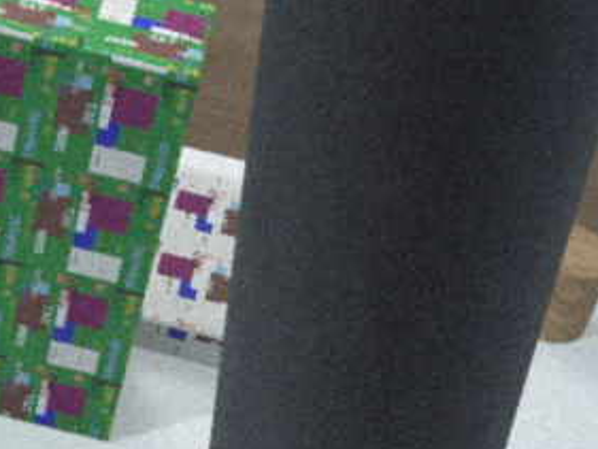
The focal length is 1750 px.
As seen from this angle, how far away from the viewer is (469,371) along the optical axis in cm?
36.1

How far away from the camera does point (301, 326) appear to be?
356mm

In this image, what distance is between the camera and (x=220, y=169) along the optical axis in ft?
3.209

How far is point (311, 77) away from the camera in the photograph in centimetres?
32.2

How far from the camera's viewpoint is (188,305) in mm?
847

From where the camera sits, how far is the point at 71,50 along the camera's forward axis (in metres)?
0.668

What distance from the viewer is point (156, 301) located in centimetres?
84.3

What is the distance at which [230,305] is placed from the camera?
38.5 cm
